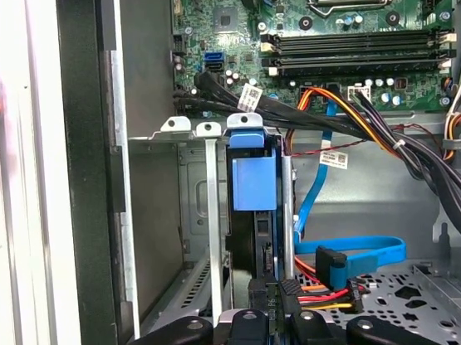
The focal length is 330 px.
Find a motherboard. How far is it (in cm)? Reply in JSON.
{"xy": [283, 30], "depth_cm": 29.3}
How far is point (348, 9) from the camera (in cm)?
28.7
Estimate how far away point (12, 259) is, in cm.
35.1
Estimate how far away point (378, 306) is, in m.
0.250
